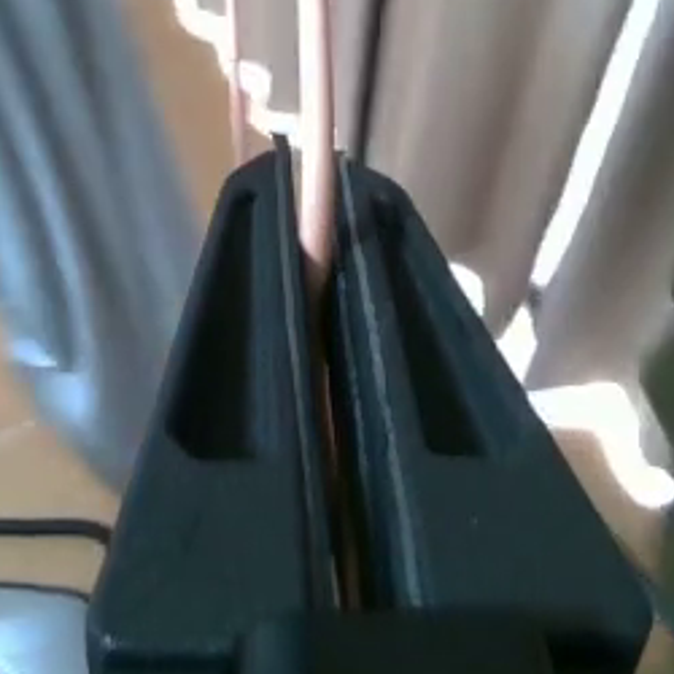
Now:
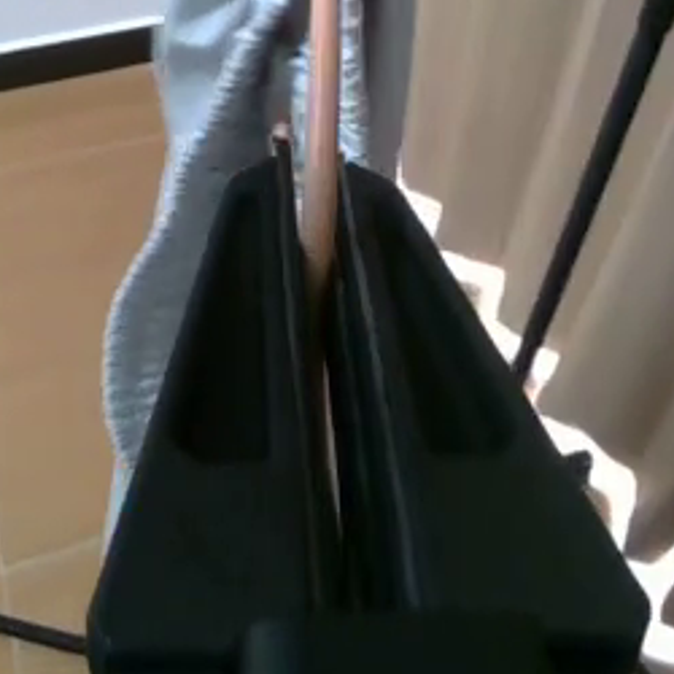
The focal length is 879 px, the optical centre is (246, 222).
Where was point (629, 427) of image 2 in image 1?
[466, 213]
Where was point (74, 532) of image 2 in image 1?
out of view
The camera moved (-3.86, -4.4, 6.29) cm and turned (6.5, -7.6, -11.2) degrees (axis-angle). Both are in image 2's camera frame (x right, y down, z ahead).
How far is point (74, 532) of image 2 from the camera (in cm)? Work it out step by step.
In image 1: out of view, so can't triangulate
Depth ≈ 116.0 cm
